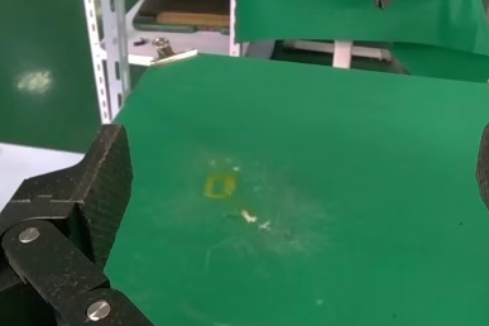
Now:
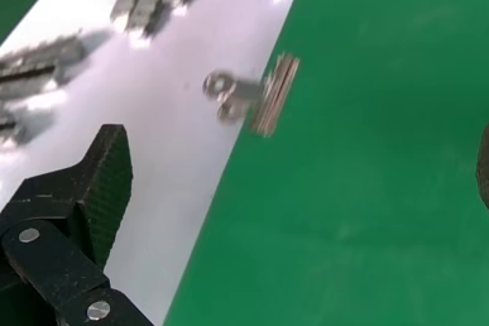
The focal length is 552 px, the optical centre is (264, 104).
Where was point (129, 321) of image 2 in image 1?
on the gripper
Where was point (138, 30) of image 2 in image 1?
out of view
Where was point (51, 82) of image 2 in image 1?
out of view
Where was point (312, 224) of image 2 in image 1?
out of view
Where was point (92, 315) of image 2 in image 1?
on the gripper
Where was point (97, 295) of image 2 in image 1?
on the gripper
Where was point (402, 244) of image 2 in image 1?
out of view
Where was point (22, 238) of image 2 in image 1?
on the gripper
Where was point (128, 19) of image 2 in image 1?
out of view
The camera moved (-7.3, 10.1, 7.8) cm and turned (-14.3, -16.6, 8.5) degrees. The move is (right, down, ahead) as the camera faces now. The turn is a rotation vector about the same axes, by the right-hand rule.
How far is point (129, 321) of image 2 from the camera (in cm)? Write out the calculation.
Same point in image 1: it moves with the camera, so can't triangulate
Depth: about 8.5 cm
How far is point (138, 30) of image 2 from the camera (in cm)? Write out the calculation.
Same point in image 1: out of view, so can't triangulate
Depth: about 57.1 cm
